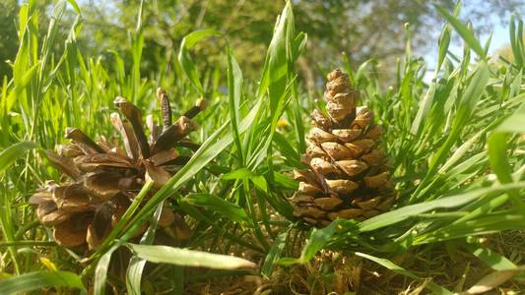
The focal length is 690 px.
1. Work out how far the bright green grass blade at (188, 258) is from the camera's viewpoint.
23.5 cm
